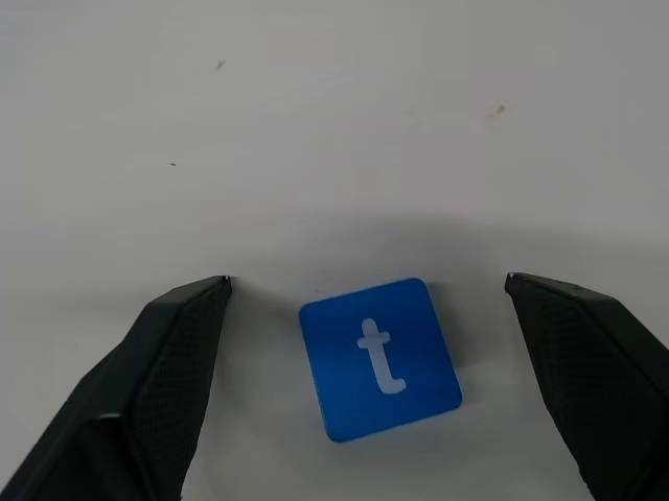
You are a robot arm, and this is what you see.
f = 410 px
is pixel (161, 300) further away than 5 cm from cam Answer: yes
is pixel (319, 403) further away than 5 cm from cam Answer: yes
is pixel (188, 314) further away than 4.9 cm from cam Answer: yes
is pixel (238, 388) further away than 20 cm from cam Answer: no
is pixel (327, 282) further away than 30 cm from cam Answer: no
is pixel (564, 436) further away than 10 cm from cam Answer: no
